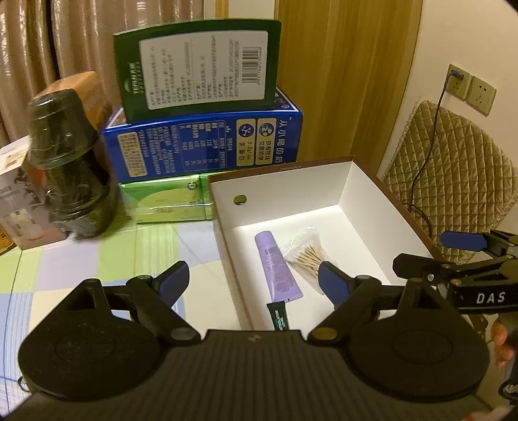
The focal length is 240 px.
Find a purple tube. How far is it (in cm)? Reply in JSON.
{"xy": [283, 287], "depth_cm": 32.4}
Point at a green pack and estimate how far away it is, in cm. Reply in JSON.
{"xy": [218, 64], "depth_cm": 25.4}
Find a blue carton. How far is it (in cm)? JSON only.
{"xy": [197, 143], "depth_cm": 32.0}
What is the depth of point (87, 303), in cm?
7.3
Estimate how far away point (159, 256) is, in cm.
36.2
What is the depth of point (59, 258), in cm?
33.0
